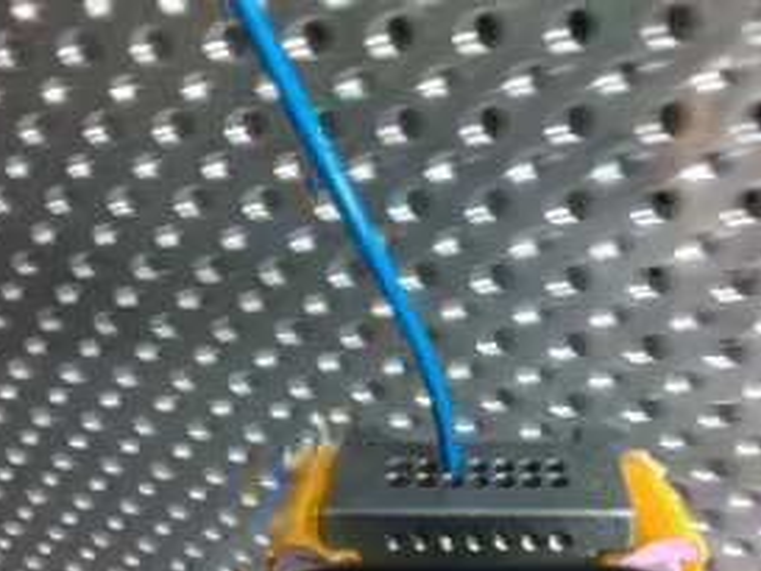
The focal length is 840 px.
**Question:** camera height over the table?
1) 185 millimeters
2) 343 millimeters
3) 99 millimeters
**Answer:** 1) 185 millimeters

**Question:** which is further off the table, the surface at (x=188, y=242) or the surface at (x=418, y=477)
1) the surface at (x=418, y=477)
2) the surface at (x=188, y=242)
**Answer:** 1) the surface at (x=418, y=477)

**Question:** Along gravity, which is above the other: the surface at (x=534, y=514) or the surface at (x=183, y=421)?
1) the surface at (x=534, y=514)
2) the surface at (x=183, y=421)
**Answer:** 1) the surface at (x=534, y=514)

